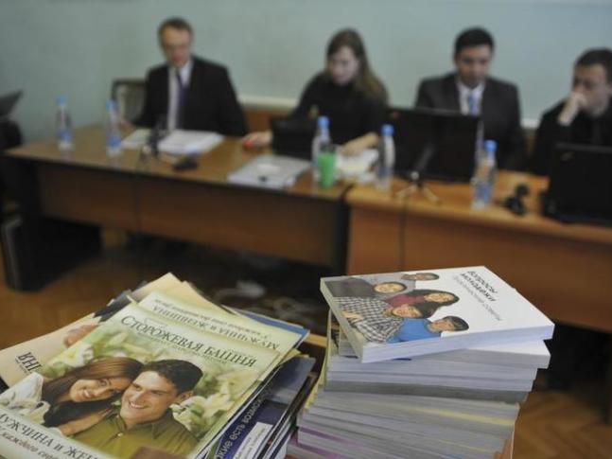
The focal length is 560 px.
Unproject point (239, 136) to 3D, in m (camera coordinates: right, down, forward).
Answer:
(-0.37, -0.51, 3.08)

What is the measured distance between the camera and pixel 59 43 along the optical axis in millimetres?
4042

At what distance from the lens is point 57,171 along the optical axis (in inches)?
103

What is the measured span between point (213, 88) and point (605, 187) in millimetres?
2054

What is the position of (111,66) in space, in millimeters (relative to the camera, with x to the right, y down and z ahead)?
(-1395, -1165, 3962)

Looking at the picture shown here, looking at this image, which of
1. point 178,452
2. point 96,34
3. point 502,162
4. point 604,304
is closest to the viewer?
point 178,452

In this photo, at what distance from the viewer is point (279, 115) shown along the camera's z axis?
349 cm

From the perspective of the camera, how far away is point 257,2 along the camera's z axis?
3.44 m

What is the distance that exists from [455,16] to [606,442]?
2.25 metres

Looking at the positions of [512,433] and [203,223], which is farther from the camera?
[203,223]

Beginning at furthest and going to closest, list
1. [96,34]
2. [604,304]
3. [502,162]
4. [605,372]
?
[96,34] > [502,162] > [605,372] > [604,304]

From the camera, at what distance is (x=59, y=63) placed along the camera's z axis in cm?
410

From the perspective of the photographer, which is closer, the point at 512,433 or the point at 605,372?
the point at 512,433

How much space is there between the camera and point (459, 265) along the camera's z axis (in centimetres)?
196

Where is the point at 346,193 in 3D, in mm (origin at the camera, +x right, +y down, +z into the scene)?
(151, -133, 2058)

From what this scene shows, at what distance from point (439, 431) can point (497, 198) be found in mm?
1451

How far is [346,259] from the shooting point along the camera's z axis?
216 centimetres

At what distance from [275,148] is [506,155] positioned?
1.16 metres

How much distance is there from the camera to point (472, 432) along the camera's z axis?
0.67m

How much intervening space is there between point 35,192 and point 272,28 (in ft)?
5.70

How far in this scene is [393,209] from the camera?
76.4 inches

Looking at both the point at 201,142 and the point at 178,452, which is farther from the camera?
the point at 201,142

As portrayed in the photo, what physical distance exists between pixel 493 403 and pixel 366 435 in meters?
0.16
